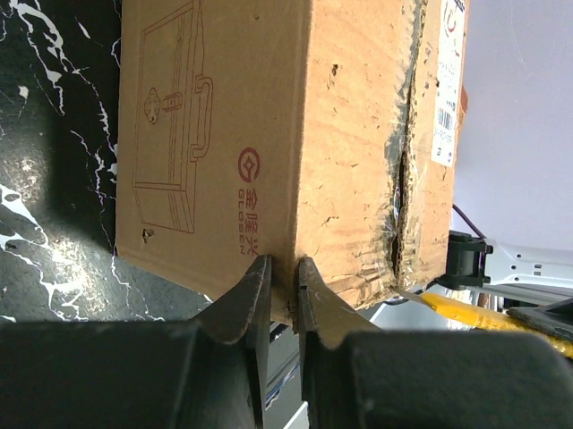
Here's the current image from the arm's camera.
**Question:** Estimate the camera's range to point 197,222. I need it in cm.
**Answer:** 18.3 centimetres

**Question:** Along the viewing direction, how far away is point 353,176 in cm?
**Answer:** 16.1 centimetres

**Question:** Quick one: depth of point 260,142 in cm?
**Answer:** 14.7 centimetres

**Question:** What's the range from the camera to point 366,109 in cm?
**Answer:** 16.4 centimetres

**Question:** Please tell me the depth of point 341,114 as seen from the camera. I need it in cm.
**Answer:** 14.9 centimetres

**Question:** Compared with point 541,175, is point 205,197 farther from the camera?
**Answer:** no

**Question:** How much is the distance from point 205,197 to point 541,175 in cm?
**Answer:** 78.1 centimetres

